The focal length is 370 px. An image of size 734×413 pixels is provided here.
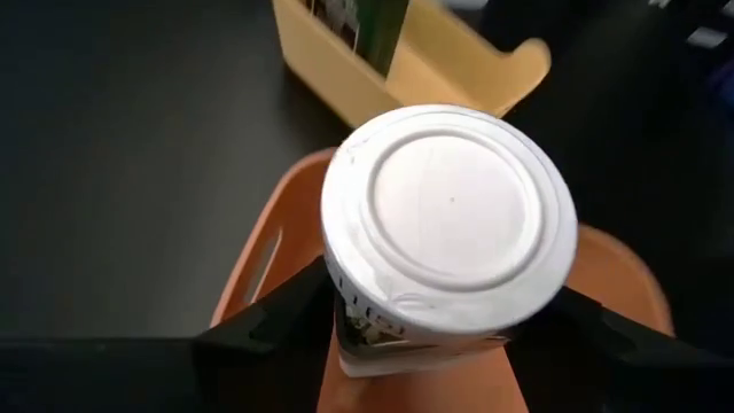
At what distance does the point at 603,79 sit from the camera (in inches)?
13.06

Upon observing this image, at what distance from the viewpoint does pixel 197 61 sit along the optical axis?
0.243 metres

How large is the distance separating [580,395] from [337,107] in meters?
0.201

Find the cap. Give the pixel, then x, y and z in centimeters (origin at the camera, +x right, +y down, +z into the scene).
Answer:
[452, 207], at (1.5, -0.1, 6.7)

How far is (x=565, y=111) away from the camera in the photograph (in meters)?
0.297

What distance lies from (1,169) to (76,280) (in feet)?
0.244

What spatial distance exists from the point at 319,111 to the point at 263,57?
2.36 inches

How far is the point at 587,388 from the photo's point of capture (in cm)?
6.4

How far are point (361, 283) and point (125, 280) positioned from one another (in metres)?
0.158

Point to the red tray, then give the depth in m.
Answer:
(258, 258), 0.129 m

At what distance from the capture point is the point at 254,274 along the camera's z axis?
0.418 ft

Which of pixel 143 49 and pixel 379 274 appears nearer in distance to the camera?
pixel 379 274

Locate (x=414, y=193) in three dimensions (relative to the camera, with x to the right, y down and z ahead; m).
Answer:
(0.008, -0.003, 0.068)

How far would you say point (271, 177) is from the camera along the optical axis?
212 mm

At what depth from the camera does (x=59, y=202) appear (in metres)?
0.181

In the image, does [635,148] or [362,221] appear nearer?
[362,221]

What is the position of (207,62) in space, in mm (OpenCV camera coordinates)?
(-108, -98, 244)

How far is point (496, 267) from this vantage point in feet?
0.203

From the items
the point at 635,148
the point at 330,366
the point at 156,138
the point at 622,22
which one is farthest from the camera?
the point at 622,22
